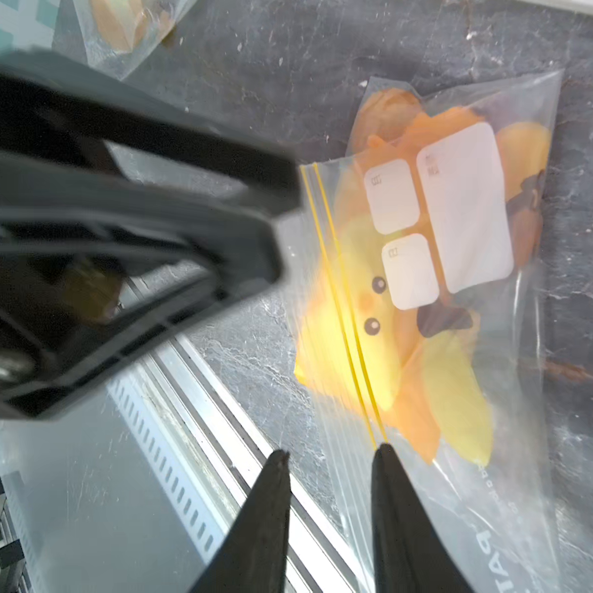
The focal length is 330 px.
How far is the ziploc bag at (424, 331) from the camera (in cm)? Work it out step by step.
Actual size ≈ 13.8 cm
Edges: (292, 331), (539, 332)
Size in pixels = √((539 − 292)² + (332 − 331)²) = 247 px
Depth = focal length × actual size ÷ size in pixels = 330 × 13.8 ÷ 247 = 18.4 cm
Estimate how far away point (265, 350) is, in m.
0.237
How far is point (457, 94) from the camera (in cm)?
16.7
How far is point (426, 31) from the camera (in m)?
0.176
